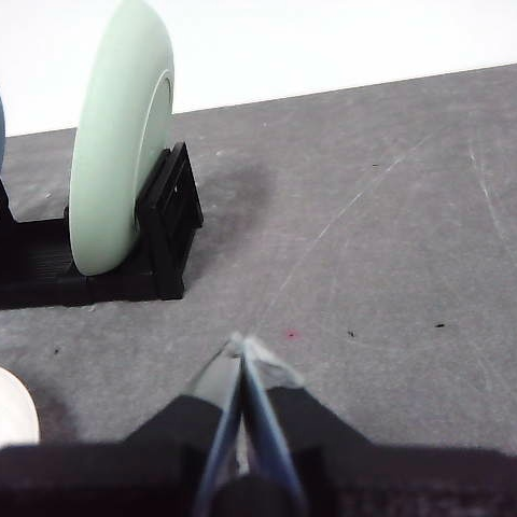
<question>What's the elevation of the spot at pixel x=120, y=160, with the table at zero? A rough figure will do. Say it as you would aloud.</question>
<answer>one hundred eighteen millimetres</answer>
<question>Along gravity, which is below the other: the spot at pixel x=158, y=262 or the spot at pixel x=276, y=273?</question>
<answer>the spot at pixel x=276, y=273</answer>
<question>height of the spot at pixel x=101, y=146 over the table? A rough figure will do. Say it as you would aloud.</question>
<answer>one hundred thirty millimetres</answer>
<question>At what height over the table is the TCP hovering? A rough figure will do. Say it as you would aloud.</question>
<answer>one hundred twenty millimetres</answer>
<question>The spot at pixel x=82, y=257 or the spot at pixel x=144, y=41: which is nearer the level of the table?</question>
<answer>the spot at pixel x=82, y=257</answer>
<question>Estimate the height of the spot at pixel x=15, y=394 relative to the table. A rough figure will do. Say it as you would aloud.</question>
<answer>twenty-three millimetres</answer>
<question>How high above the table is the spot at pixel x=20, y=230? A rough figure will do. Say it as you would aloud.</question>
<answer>sixteen millimetres</answer>
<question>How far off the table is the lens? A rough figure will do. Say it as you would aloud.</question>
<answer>two hundred fourteen millimetres</answer>
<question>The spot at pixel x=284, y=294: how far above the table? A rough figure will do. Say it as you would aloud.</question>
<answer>zero millimetres</answer>
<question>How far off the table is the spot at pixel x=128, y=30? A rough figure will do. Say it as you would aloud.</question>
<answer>one hundred seventy-eight millimetres</answer>
